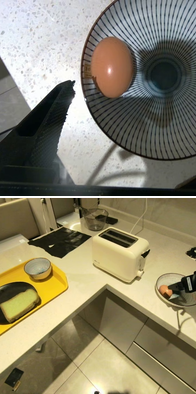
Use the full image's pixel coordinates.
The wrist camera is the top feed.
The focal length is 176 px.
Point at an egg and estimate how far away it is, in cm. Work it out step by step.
Pixel: (112, 66)
Edges: (111, 36), (111, 98)
Span in pixels = 98 − 36 = 62 px
True span ≈ 5.4 cm
Depth = focal length × true span / span in pixels = 176 × 5.4 / 62 = 15.3 cm
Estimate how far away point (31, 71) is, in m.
0.20
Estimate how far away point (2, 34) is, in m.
0.20
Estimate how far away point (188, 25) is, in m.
0.20
